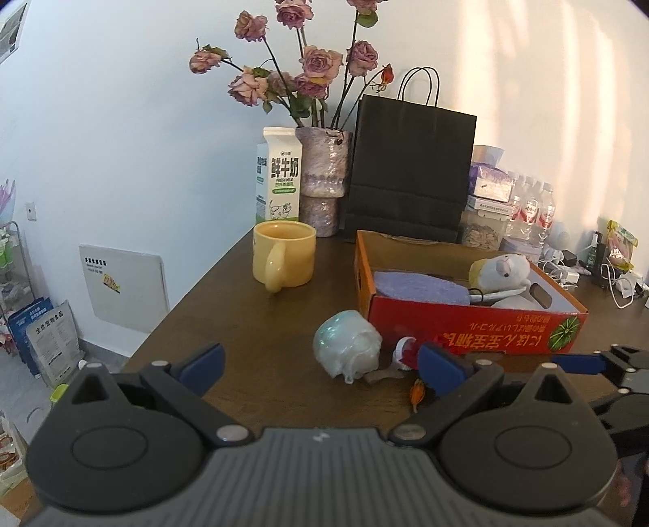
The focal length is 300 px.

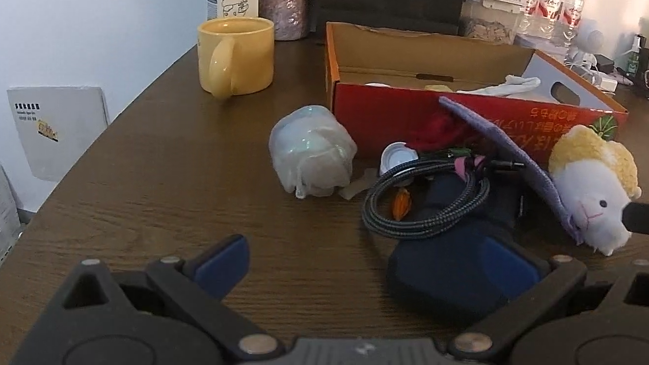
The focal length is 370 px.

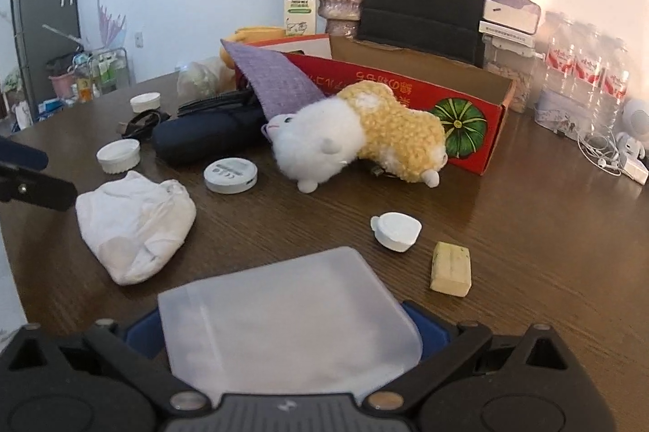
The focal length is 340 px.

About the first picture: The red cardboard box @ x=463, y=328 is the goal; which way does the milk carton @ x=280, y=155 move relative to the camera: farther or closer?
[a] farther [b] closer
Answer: [b]
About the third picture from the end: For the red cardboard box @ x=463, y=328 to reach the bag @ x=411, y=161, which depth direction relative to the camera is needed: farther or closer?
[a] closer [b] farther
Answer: [b]
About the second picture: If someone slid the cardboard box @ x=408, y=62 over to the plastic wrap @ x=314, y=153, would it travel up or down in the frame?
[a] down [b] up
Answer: [a]
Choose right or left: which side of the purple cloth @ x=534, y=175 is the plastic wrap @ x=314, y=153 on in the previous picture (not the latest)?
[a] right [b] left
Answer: [b]
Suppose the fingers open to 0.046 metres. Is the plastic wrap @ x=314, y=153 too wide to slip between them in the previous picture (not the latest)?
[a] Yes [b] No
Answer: [a]
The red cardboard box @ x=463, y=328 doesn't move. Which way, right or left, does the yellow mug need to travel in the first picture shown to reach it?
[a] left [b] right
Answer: [b]
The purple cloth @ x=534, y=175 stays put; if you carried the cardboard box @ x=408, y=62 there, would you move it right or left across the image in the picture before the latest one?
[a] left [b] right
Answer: [b]
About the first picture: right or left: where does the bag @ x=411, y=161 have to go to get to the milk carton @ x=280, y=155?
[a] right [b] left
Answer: [b]
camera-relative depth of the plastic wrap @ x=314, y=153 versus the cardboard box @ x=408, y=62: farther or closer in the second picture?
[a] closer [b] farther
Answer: [a]
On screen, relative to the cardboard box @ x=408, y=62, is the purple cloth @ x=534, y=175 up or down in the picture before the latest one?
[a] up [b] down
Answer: [b]
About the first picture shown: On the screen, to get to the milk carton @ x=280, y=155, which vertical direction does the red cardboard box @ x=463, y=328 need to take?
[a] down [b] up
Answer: [b]
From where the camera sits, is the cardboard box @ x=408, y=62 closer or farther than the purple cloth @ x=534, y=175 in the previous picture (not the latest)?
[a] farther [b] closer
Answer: [a]
